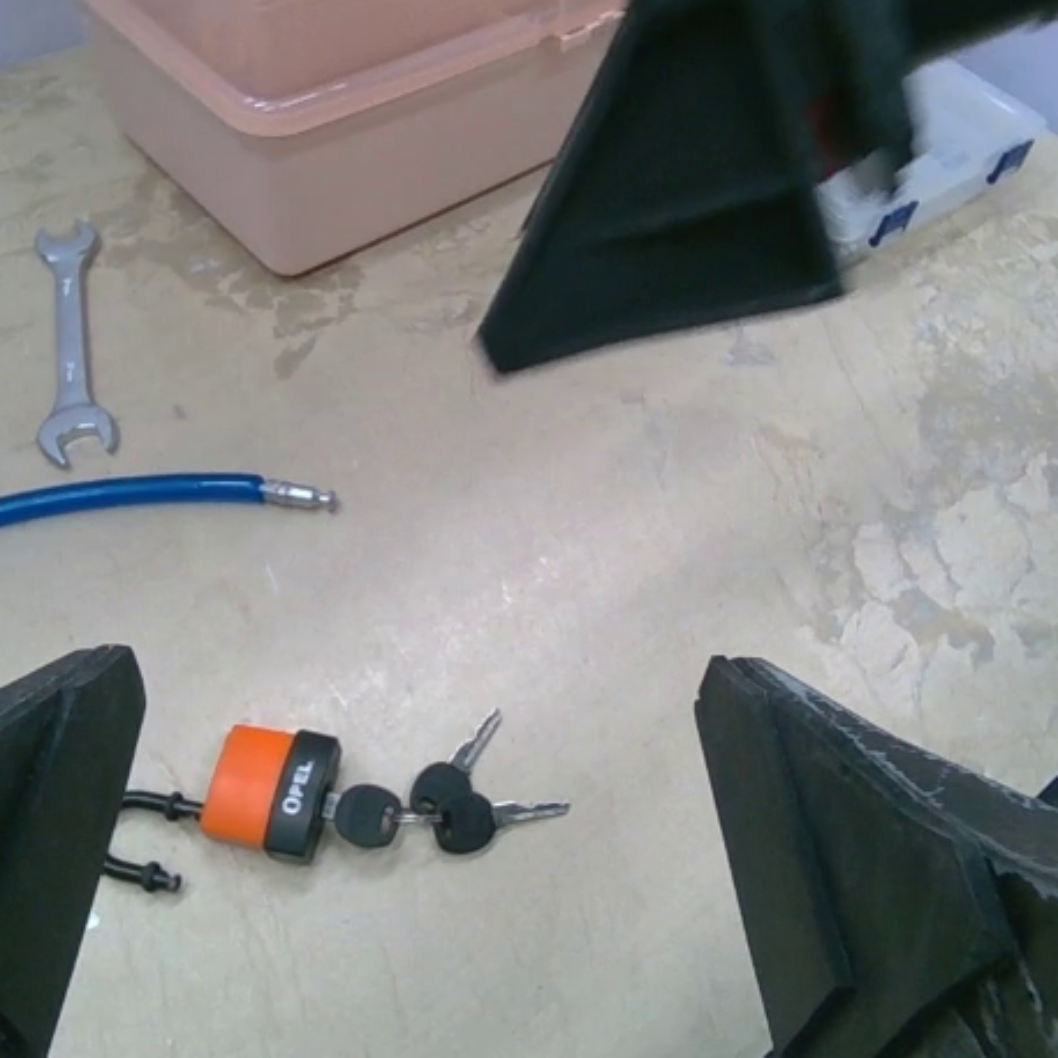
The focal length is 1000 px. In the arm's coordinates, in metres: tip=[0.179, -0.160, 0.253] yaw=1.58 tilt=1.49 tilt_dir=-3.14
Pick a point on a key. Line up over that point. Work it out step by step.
Key: at (438, 785)
Spot straight below the gripper: (400, 1007)
Offset right in the image: about 0.012 m
Offset up in the image: about 0.077 m
Image right, in the arm's axes = (cos(yaw), sin(yaw)) = (cos(1.58), sin(1.58)) = (-0.009, 1.000)
Image up, in the arm's axes = (-sin(yaw), cos(yaw)) = (-1.000, -0.009)
Move = offset right * image right + offset up * image up = 0.012 * (-0.009, 1.000) + 0.077 * (-1.000, -0.009) = (-0.077, 0.011) m
Goal = tip + move = (0.179, -0.160) + (-0.077, 0.011) = (0.102, -0.149) m
Length of the move = sqrt((-0.077)^2 + 0.011^2) = 0.078 m
Lined up to begin with (within 0.02 m)? 0.078 >= 0.02, so no
